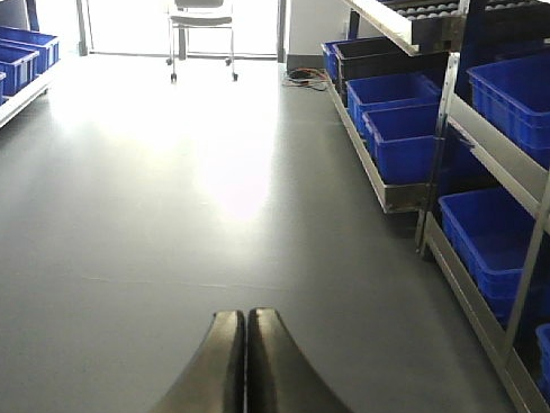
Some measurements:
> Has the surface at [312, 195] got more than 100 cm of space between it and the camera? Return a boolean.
true
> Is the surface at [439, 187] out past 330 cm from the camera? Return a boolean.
false
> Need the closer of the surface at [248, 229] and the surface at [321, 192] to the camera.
the surface at [248, 229]
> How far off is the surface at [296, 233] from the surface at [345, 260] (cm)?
26 cm
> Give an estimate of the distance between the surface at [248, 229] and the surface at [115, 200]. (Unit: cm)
61 cm
